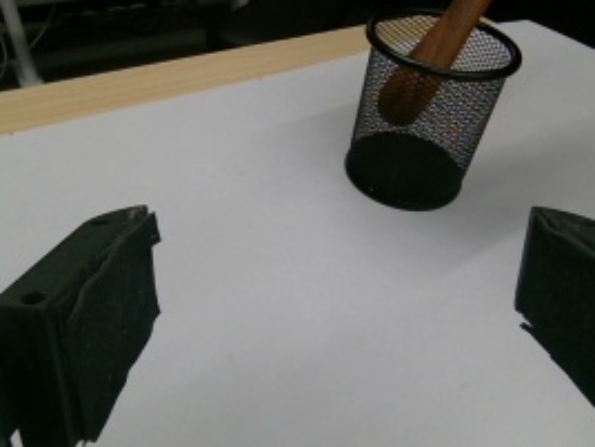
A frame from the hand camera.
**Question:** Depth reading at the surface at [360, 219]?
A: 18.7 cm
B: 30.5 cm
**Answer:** B

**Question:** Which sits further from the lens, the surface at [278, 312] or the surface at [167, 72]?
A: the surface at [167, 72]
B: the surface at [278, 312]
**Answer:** A

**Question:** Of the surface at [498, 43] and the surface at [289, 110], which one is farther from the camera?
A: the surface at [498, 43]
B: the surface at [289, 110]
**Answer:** B

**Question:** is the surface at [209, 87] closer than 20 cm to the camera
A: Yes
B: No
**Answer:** B

